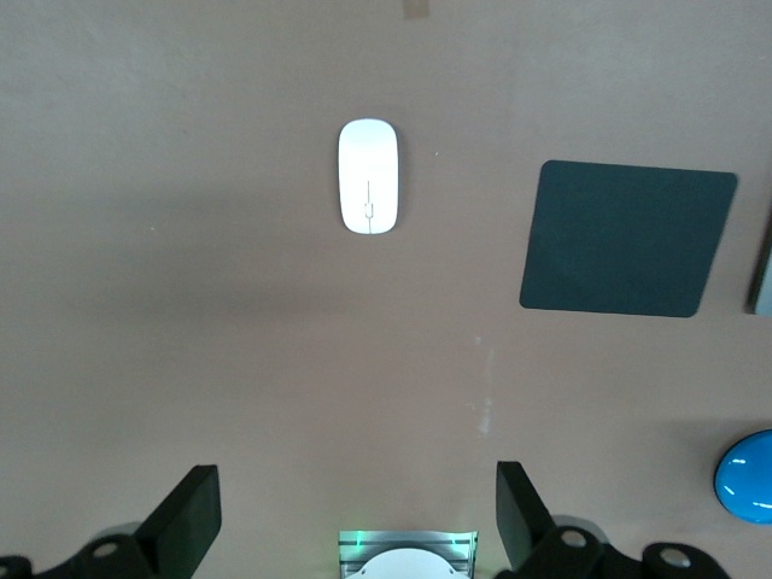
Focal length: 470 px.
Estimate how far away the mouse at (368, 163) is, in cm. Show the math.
Real span: about 11.2 cm
Opposite edges: (366, 118), (371, 232)
Span in pixels = sqrt((371 - 366)^2 + (232 - 118)^2) = 114 px
Depth = focal length * real span / span in pixels = 470 * 11.2 / 114 = 46.2 cm
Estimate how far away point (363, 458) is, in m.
0.602
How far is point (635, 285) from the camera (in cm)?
51.7
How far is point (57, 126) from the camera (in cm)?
45.6
